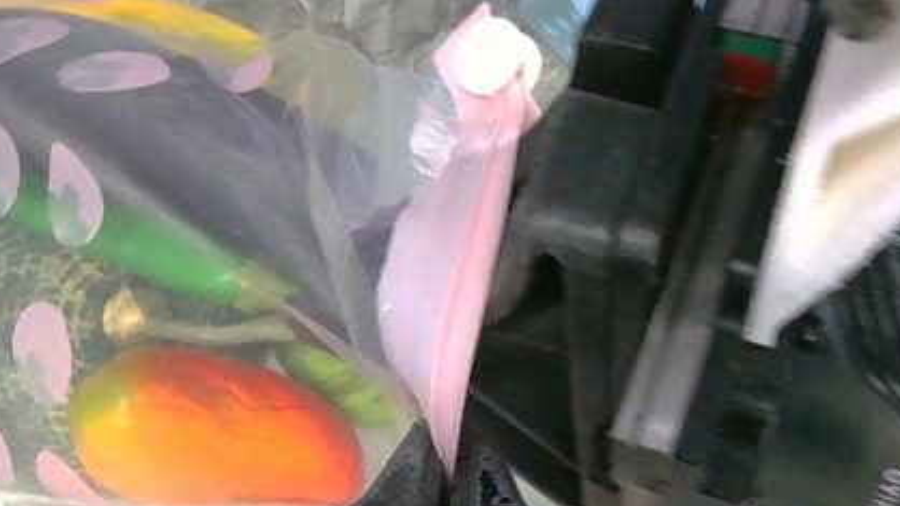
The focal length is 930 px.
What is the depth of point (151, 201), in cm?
22.9
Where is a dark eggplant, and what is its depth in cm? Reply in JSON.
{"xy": [169, 132], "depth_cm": 23.3}
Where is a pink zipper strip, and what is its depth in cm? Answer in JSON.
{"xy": [448, 283], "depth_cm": 13.2}
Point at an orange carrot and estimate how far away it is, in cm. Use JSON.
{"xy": [216, 429], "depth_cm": 23.5}
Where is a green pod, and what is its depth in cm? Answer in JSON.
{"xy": [125, 240], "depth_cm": 23.1}
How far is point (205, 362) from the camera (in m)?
0.233
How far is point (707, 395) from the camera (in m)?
0.097
